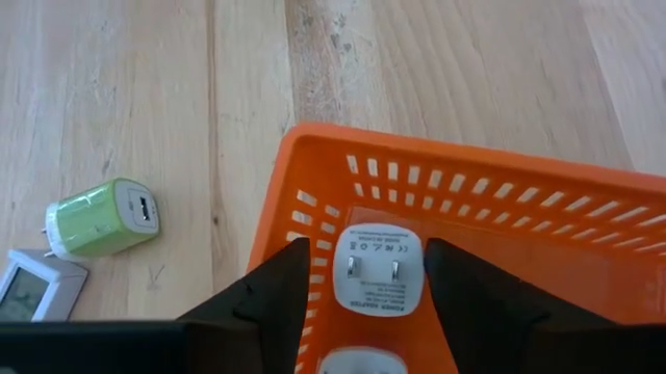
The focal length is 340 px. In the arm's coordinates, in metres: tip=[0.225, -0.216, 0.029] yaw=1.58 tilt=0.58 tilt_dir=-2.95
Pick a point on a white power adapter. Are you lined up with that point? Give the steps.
White power adapter: at (378, 259)
Where the gripper would land: (367, 249)
Offset right in the image ≈ 0.003 m
Offset up in the image ≈ -0.003 m
Image right, in the arm's axes = (cos(yaw), sin(yaw)) = (cos(1.58), sin(1.58)) = (-0.009, 1.000)
Image up, in the arm's axes = (-sin(yaw), cos(yaw)) = (-1.000, -0.009)
Move = offset right · image right + offset up · image up = 0.003 · (-0.009, 1.000) + (-0.003) · (-1.000, -0.009) = (0.003, 0.003) m
Goal = tip + move = (0.225, -0.216) + (0.003, 0.003) = (0.228, -0.213) m
Length of the move = √(0.003² + 0.003²) = 0.004 m
Lined up (within 0.02 m)? 0.004 < 0.02, so yes
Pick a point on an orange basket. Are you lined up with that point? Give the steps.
Orange basket: at (560, 219)
Where the gripper would land: (367, 249)
Offset right in the image ≈ 0.064 m
Offset up in the image ≈ 0.009 m
Image right, in the arm's axes = (cos(yaw), sin(yaw)) = (cos(1.58), sin(1.58)) = (-0.009, 1.000)
Image up, in the arm's axes = (-sin(yaw), cos(yaw)) = (-1.000, -0.009)
Move = offset right · image right + offset up · image up = 0.064 · (-0.009, 1.000) + 0.009 · (-1.000, -0.009) = (-0.010, 0.064) m
Goal = tip + move = (0.225, -0.216) + (-0.010, 0.064) = (0.215, -0.152) m
Length of the move = √((-0.010)² + 0.064²) = 0.065 m
Lined up (within 0.02 m)? 0.065 ≥ 0.02, so no
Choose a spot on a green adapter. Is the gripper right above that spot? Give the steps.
Green adapter: at (102, 219)
Where the gripper would land: (367, 249)
Offset right in the image ≈ -0.111 m
Offset up in the image ≈ 0.014 m
Image right, in the arm's axes = (cos(yaw), sin(yaw)) = (cos(1.58), sin(1.58)) = (-0.009, 1.000)
Image up, in the arm's axes = (-sin(yaw), cos(yaw)) = (-1.000, -0.009)
Move = offset right · image right + offset up · image up = -0.111 · (-0.009, 1.000) + 0.014 · (-1.000, -0.009) = (-0.013, -0.111) m
Goal = tip + move = (0.225, -0.216) + (-0.013, -0.111) = (0.212, -0.327) m
Length of the move = √((-0.013)² + (-0.111)²) = 0.112 m
Lined up (within 0.02 m)? 0.112 ≥ 0.02, so no
